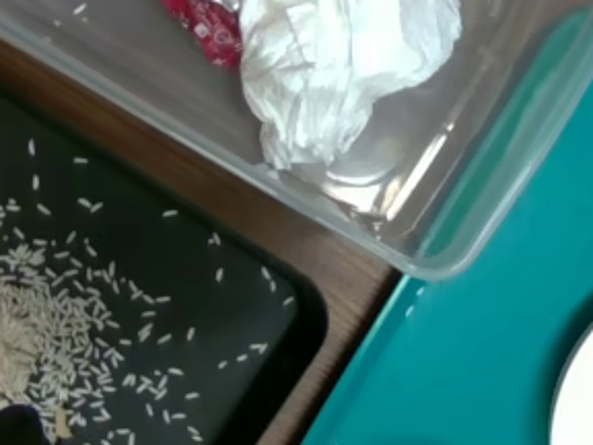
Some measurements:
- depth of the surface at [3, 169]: 33.1cm.
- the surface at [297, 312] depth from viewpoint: 34.9cm.
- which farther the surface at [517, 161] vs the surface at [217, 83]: The surface at [217, 83].
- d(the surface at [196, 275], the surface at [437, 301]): 12.7cm.
